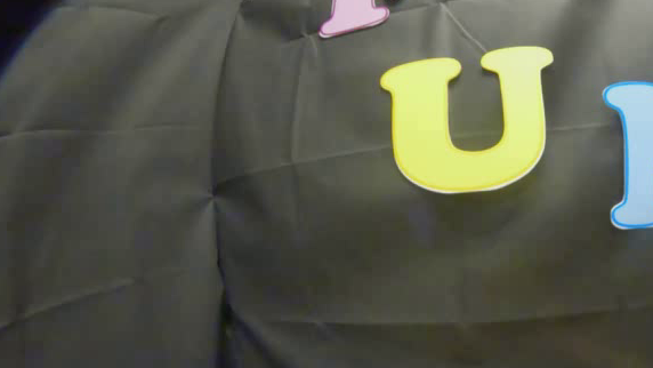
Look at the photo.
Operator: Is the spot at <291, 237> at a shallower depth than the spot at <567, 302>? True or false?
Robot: False
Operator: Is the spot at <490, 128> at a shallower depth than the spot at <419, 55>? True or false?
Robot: True
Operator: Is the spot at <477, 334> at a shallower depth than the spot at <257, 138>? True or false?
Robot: True
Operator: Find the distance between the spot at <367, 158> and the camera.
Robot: 740 millimeters
